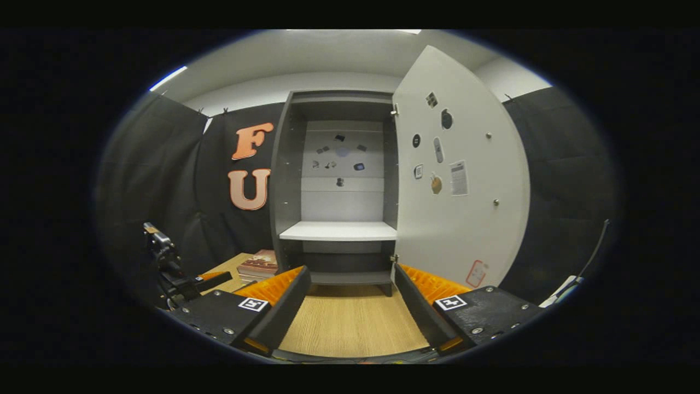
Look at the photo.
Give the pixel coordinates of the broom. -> The camera can't see the broom from here.
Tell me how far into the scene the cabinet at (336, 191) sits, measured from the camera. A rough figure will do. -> 759 millimeters
